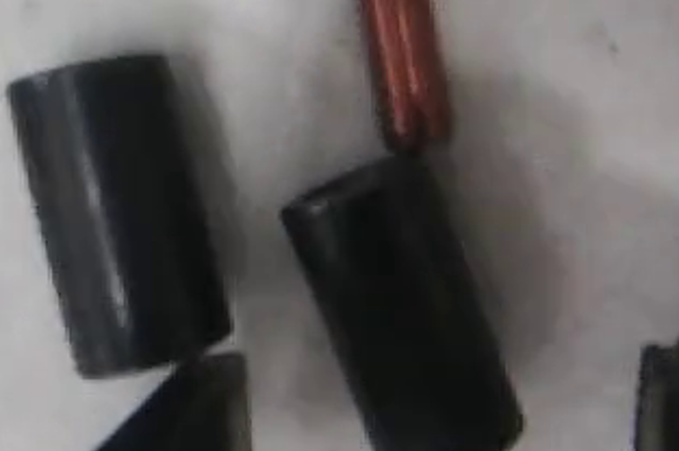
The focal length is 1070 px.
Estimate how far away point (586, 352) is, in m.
0.140
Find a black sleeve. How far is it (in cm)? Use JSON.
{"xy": [402, 317], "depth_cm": 12.3}
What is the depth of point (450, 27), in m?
0.136
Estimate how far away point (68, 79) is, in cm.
12.1
